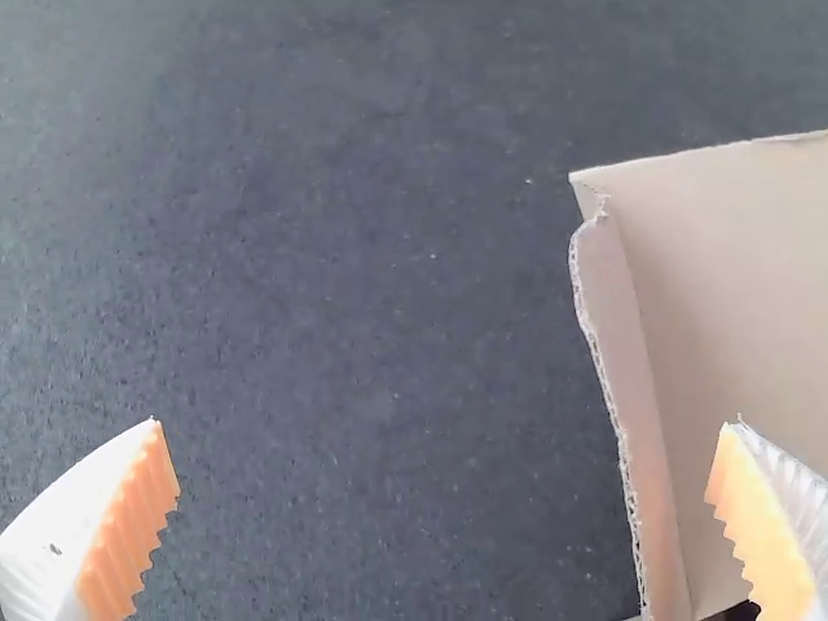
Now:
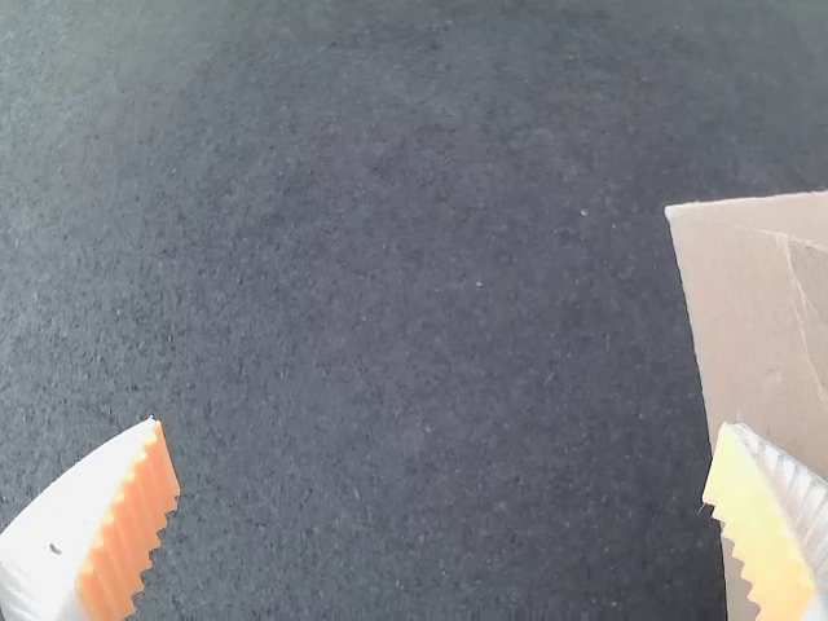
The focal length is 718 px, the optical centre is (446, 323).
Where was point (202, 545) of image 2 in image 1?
[197, 521]
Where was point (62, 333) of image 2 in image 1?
[53, 338]
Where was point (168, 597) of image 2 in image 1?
[170, 573]
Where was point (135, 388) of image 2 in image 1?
[124, 382]
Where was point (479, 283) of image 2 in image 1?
[433, 256]
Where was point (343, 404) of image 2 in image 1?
[315, 379]
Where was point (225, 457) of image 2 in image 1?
[211, 439]
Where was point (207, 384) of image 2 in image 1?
[189, 373]
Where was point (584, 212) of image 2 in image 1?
[528, 180]
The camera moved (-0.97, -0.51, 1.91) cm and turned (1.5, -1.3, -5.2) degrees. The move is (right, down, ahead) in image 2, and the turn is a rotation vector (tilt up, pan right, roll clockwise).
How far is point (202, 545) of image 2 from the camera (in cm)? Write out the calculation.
Same point in image 1: (197, 521)
Lens distortion: too large to triangulate
Depth: about 24.6 cm
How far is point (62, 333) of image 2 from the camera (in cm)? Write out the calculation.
Same point in image 1: (53, 338)
Lens distortion: too large to triangulate
Depth: about 28.3 cm
